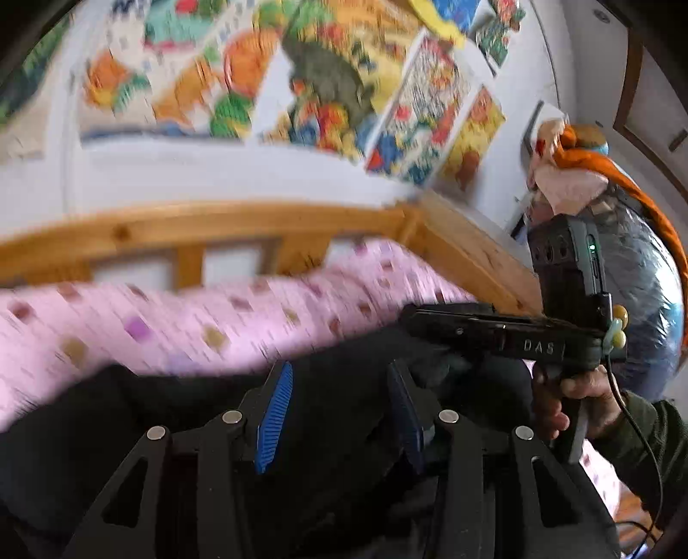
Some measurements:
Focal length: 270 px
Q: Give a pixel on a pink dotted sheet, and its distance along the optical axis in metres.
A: column 171, row 326, 0.152 m
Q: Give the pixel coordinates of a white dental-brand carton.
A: no white dental-brand carton visible
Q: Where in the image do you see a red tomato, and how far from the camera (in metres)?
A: not in frame
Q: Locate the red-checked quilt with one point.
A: not in this picture
